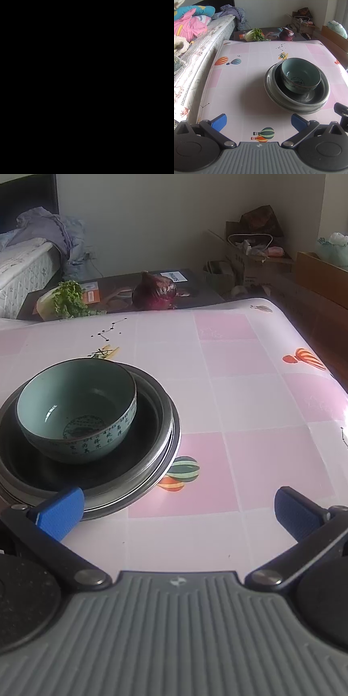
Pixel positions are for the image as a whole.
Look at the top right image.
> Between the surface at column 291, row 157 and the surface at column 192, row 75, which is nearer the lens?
the surface at column 291, row 157
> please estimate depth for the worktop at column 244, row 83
12.8 inches
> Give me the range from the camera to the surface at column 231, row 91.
12.0 inches
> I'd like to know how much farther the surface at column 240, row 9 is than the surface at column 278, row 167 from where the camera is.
46.1 inches
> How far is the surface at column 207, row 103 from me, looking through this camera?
10.9 inches
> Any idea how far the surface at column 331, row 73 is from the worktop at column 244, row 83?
14.5 inches
